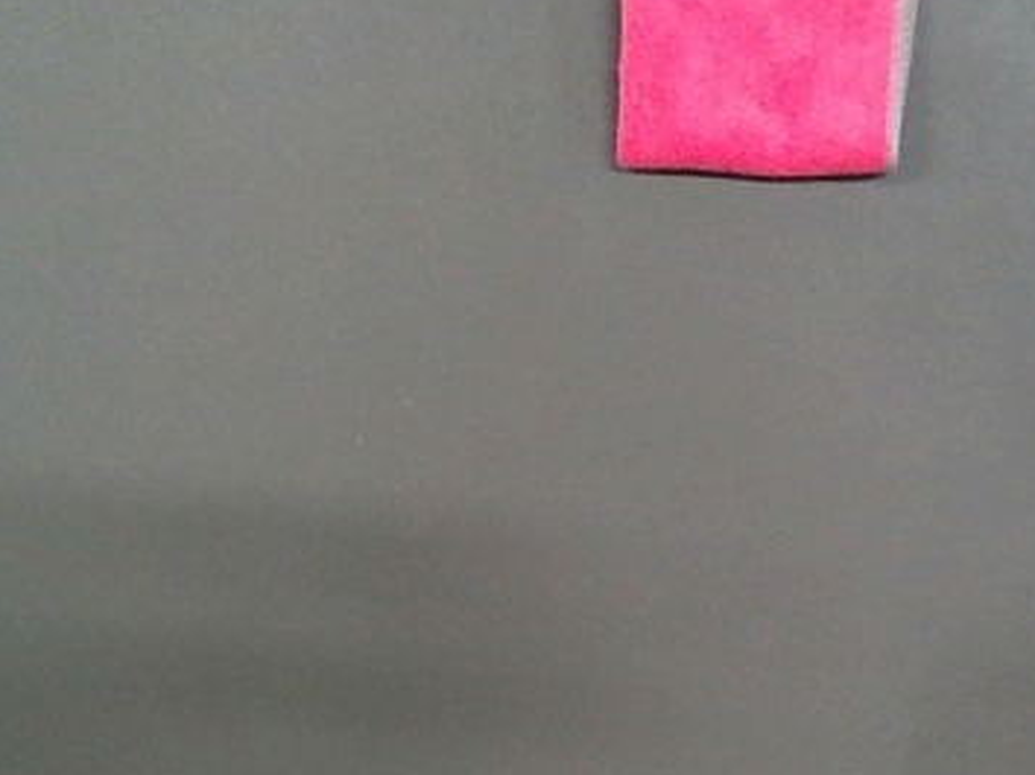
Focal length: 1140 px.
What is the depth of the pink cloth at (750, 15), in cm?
46.9
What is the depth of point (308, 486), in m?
0.559
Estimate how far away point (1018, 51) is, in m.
0.473
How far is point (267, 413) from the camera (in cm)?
55.1
